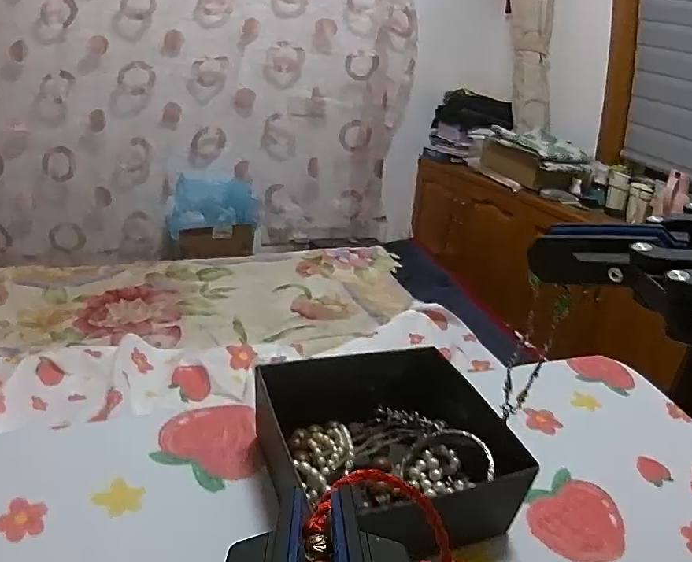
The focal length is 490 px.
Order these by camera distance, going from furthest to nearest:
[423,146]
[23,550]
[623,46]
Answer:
[423,146] > [623,46] > [23,550]

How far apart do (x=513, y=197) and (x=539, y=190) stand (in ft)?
0.377

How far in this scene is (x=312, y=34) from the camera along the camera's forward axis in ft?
6.270

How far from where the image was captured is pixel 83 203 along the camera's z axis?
70.74 inches

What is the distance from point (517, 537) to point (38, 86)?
2080mm

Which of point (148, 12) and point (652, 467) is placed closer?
point (652, 467)

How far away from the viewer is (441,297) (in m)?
1.262

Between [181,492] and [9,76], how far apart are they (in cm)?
198.3

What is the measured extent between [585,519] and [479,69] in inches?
94.18

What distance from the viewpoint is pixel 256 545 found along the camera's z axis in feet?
0.287

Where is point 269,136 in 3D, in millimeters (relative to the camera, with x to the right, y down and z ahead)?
(-320, -639, 2035)

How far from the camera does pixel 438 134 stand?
7.389 feet

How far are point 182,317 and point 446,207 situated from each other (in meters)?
1.457

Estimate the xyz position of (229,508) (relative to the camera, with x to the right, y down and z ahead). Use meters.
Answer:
(-0.067, 0.130, 0.252)

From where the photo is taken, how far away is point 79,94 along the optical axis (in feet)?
5.358

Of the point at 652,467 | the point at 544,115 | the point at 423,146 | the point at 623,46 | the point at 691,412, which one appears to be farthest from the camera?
the point at 423,146

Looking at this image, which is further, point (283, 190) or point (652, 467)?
point (283, 190)

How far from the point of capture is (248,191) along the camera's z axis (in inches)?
80.22

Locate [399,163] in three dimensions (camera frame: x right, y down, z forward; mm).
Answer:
(261, -580, 2314)

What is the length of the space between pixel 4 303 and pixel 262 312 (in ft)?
2.175

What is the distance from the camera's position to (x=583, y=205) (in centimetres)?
166.4

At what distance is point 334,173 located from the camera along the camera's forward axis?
2.167 meters

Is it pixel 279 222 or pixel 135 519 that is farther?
pixel 279 222
